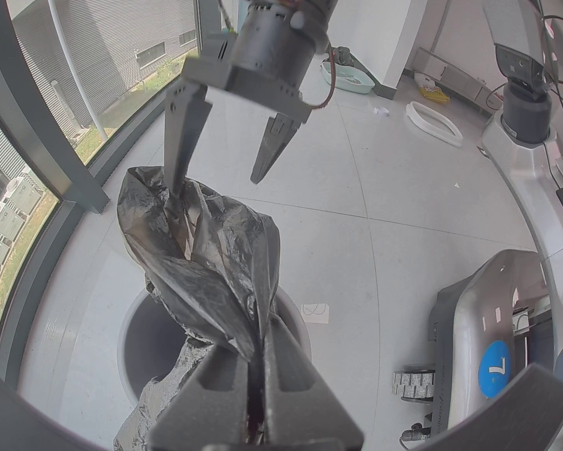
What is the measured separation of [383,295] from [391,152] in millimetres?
689

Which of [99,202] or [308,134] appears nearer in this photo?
[99,202]

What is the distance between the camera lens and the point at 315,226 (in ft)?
1.953

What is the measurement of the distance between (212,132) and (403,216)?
0.811 m

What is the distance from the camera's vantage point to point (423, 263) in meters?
0.594

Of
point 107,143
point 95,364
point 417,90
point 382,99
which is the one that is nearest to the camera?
point 95,364

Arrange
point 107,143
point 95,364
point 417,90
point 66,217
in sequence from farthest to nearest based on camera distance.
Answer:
point 417,90
point 107,143
point 66,217
point 95,364

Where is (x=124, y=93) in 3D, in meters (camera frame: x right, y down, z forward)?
(-0.670, -0.582, 0.600)

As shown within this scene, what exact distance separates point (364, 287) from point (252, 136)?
2.213ft

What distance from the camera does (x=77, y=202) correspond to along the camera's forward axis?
0.427 metres

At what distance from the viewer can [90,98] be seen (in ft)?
1.442

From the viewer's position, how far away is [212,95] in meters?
0.930

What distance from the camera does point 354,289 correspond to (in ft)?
1.690

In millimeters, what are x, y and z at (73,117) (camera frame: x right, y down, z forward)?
(-683, -359, 391)

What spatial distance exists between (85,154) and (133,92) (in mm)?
405

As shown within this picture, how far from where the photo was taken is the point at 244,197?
0.605 m

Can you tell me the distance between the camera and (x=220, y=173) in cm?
63.8

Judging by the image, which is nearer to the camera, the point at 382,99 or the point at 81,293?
the point at 81,293

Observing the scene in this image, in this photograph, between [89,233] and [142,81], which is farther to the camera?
[142,81]

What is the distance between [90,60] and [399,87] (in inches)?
93.99

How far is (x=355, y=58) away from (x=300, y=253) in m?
2.060

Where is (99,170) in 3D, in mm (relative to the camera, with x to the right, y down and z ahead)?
(-626, -185, 506)

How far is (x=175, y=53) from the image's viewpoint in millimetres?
857
